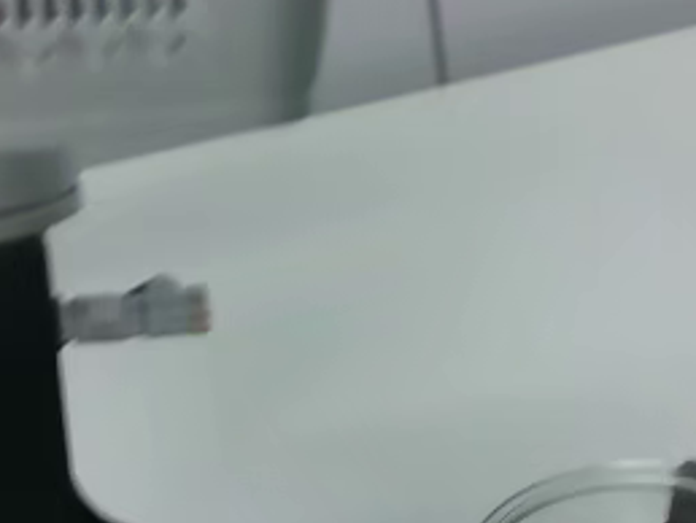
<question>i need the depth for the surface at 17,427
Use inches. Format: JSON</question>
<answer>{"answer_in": 10.1}</answer>
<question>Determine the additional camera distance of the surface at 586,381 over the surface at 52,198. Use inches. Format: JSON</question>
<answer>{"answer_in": 9.6}</answer>
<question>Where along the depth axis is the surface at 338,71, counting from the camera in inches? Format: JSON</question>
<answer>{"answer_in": 26.9}</answer>
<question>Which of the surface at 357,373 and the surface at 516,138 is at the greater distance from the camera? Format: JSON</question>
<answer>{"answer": "surface at 516,138"}</answer>
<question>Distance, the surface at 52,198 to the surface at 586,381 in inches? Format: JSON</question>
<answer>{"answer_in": 10.8}</answer>
